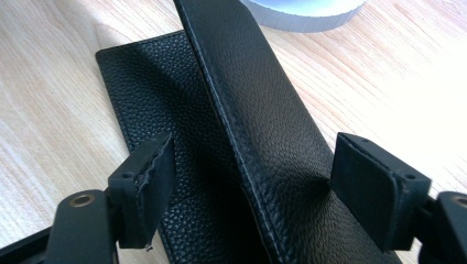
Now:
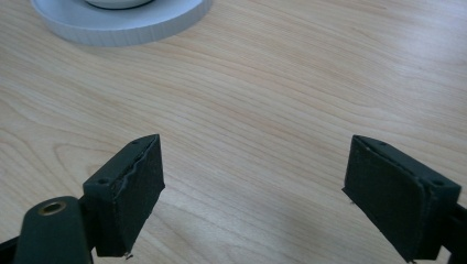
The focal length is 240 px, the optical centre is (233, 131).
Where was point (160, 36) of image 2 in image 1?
[309, 29]
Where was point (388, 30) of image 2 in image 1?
out of view
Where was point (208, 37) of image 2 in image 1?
[356, 48]
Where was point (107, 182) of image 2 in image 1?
on the gripper
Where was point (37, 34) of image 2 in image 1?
out of view
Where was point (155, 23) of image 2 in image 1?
[315, 16]
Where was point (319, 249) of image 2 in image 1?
out of view
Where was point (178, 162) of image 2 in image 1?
hidden
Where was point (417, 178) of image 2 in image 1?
on the gripper
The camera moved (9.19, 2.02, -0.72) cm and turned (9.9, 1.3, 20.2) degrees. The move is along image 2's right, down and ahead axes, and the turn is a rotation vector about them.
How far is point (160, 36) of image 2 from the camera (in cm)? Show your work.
Match in image 1: (309, 29)
Lens distortion: small
Without the rotation = (309, 29) rotated by (-9.9, -1.3, -20.2) degrees = (268, 57)
Disparity in x = 268 - 160 = 108 px
Pixels from centre = 268 - 233 = 35 px
Depth = (focal length · move right - pixels from centre · move ahead) / disparity = (240 · 9.19 - 35 · (-0.72)) / 108 = (2205.6 - (-25.2)) / 108 = 2230.8 / 108 = 20.7 cm
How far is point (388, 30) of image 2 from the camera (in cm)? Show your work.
Match in image 1: out of view, so can't triangulate
Depth ≈ 22.7 cm
